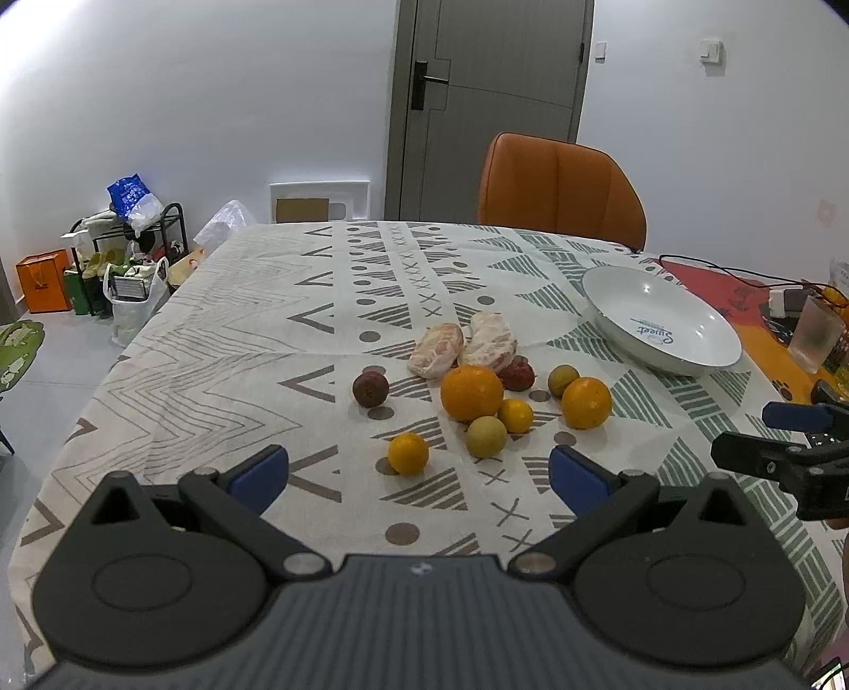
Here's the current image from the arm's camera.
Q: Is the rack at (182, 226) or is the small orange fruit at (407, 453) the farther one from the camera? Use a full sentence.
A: Between the rack at (182, 226) and the small orange fruit at (407, 453), the object deeper in the scene is the rack.
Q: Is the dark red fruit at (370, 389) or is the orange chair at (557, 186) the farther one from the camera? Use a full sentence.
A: Between the dark red fruit at (370, 389) and the orange chair at (557, 186), the object deeper in the scene is the orange chair.
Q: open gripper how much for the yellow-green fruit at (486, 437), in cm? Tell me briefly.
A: The yellow-green fruit at (486, 437) measures 2.7 centimeters across.
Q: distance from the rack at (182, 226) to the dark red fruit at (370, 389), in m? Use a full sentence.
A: The Euclidean distance from the rack at (182, 226) to the dark red fruit at (370, 389) measures 1.838 meters.
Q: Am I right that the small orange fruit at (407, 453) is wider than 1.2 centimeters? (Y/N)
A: Y
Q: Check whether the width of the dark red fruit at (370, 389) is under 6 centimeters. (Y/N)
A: Y
